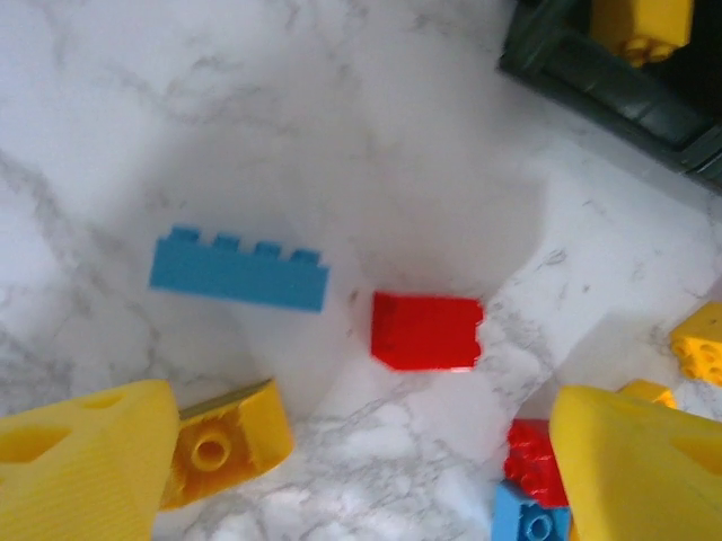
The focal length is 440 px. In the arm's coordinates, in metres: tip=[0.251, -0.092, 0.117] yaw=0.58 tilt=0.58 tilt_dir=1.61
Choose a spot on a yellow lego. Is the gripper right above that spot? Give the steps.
Yellow lego: at (234, 436)
Going straight down, the gripper lands at: (286, 328)
Error right in the picture ≈ -0.024 m
Error up in the picture ≈ -0.040 m
Picture right, in the arm's axes = (cos(yaw), sin(yaw)) = (cos(0.58), sin(0.58)) = (0.836, 0.548)
Picture up, in the arm's axes = (-sin(yaw), cos(yaw)) = (-0.548, 0.836)
Move = error right · picture right + error up · picture up = -0.024 · (0.836, 0.548) + (-0.040) · (-0.548, 0.836) = (0.002, -0.047) m
Goal = tip + move = (0.251, -0.092) + (0.002, -0.047) = (0.253, -0.139) m
Length of the move = √(0.002² + (-0.047)²) = 0.047 m
Lined up (within 0.02 m)? 0.047 ≥ 0.02, so no
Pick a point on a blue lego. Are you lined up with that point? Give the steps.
Blue lego: at (217, 271)
Going straight down, the gripper lands at: (286, 328)
Error right in the picture ≈ -0.029 m
Error up in the picture ≈ 0.026 m
Picture right, in the arm's axes = (cos(yaw), sin(yaw)) = (cos(0.58), sin(0.58)) = (0.836, 0.548)
Picture up, in the arm's axes = (-sin(yaw), cos(yaw)) = (-0.548, 0.836)
Move = error right · picture right + error up · picture up = -0.029 · (0.836, 0.548) + 0.026 · (-0.548, 0.836) = (-0.038, 0.006) m
Goal = tip + move = (0.251, -0.092) + (-0.038, 0.006) = (0.213, -0.086) m
Length of the move = √((-0.038)² + 0.006²) = 0.038 m
Lined up (within 0.02 m)? 0.038 ≥ 0.02, so no
